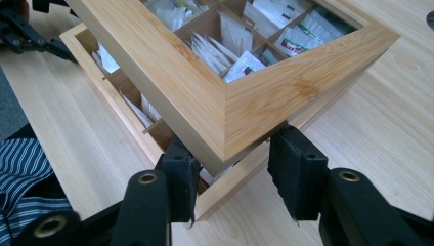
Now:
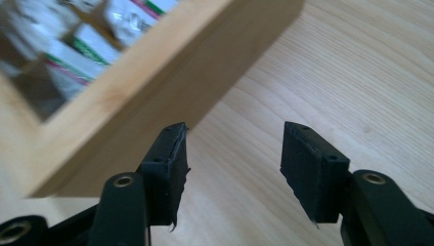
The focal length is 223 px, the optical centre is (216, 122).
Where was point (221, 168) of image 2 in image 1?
[282, 207]
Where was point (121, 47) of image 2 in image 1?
hidden
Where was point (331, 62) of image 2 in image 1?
[370, 133]
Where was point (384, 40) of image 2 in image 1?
[411, 123]
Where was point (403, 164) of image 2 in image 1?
hidden
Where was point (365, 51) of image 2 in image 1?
[397, 130]
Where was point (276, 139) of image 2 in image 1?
hidden
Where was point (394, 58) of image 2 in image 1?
[418, 140]
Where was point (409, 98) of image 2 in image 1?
[429, 174]
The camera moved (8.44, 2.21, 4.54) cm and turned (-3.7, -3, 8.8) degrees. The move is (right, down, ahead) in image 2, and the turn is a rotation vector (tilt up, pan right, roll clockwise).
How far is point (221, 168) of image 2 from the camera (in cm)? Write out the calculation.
In image 1: (282, 207)
Lens distortion: small
With the camera's turn undone = (282, 207) rotated by (3.7, 3, -8.8) degrees = (305, 180)
Shift in x = 305 - 221 = 84 px
Pixels from centre = 305 - 216 = 89 px
Depth = (focal length * move right - pixels from centre * move ahead) / shift = (223 * 8.44 - 89 * 4.54) / 84 = (1882.12 - 404.06) / 84 = 1478.06 / 84 = 17.6 cm
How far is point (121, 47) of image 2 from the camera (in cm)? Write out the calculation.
In image 1: hidden, so can't triangulate
Estimated depth ≈ 14.0 cm
